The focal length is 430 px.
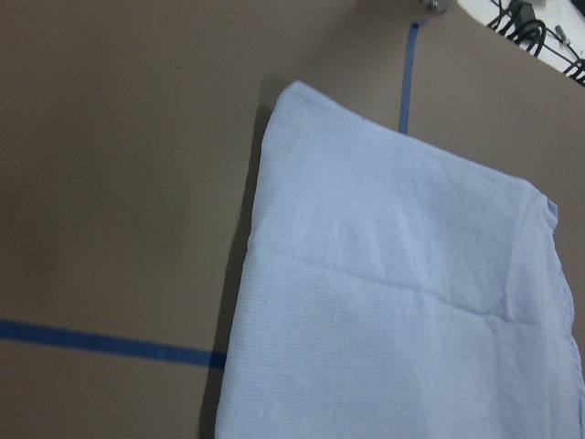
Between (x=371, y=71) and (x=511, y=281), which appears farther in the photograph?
(x=511, y=281)

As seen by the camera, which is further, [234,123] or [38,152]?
[234,123]

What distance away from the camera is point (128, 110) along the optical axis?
0.25 meters

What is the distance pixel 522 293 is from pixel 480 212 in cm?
9.7

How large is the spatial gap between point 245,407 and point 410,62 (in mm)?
307

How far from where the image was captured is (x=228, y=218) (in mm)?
276

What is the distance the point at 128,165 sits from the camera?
0.822ft

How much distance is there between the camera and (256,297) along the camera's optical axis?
10.79 inches

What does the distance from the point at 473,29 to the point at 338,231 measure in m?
0.27

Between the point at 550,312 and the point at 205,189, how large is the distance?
370 mm

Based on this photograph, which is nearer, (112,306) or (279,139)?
(112,306)

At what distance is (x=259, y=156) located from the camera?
291mm

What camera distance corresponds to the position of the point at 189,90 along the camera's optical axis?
0.897ft

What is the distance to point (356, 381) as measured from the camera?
296 millimetres

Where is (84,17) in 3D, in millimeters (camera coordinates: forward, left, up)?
(248, 122, 119)

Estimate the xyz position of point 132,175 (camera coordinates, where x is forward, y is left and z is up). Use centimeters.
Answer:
(25.1, 9.5, 2.8)

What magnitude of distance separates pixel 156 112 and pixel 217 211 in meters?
0.07

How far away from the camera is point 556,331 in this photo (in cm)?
42.8

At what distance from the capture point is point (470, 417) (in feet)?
1.13

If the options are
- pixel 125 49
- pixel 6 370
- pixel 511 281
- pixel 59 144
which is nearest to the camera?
pixel 6 370

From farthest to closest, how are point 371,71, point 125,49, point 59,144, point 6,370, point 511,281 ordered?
1. point 511,281
2. point 371,71
3. point 125,49
4. point 59,144
5. point 6,370

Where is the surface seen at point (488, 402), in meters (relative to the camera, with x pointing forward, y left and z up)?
(0.359, -0.166, -0.153)

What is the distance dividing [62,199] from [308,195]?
0.510 feet
